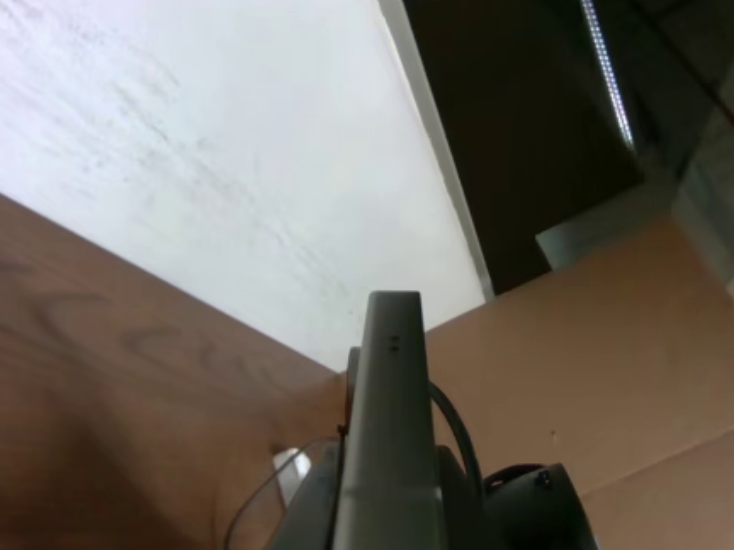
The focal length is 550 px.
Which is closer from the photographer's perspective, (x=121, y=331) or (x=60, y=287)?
(x=60, y=287)

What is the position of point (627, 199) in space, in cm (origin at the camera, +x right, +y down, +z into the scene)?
(53.7, -15.6, 110.2)

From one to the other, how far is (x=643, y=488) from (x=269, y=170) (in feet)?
2.677

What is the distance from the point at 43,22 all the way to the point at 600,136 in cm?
87.8

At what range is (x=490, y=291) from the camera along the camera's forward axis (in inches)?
43.17

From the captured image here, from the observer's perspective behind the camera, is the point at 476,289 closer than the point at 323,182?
No

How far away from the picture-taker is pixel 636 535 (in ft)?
2.928

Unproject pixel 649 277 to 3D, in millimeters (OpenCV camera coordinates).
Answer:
(530, 4, 999)

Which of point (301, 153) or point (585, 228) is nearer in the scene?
point (301, 153)

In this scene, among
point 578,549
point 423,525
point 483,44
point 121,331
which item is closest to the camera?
point 423,525

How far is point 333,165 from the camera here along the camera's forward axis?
608mm

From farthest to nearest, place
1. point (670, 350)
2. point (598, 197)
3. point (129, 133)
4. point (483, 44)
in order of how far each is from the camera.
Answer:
point (598, 197)
point (670, 350)
point (483, 44)
point (129, 133)

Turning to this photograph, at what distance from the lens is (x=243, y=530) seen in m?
0.602

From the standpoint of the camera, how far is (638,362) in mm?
966

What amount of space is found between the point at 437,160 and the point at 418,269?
0.265 meters

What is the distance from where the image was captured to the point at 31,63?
0.403 m

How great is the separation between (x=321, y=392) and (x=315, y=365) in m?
0.056

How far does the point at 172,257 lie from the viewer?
64.9 centimetres

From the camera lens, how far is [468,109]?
78.5 centimetres

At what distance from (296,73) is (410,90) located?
0.124m

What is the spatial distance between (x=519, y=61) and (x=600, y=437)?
653mm

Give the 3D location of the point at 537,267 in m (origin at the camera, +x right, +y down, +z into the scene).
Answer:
(0.345, -0.016, 1.094)

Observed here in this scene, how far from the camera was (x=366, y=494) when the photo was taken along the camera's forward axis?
75mm
